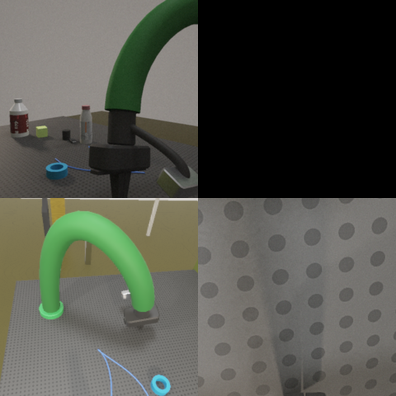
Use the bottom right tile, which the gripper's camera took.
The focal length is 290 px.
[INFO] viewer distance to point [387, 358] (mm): 117
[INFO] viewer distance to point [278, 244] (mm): 83
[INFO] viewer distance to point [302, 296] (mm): 94
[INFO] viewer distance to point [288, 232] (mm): 83
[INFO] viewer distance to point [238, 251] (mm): 81
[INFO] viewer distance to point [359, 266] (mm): 95
